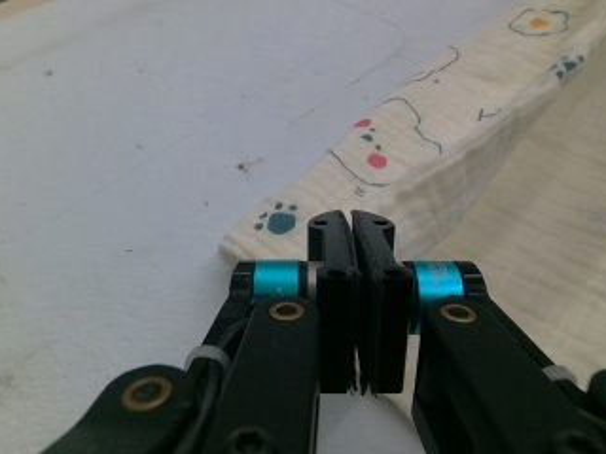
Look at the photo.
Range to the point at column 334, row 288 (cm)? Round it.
8 cm
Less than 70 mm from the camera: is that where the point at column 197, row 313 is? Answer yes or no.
No
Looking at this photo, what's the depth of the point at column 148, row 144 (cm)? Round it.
22 cm
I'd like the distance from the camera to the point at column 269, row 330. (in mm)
68 mm
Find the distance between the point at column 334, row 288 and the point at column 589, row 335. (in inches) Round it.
5 in
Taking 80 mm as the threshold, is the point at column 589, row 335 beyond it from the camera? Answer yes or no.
Yes
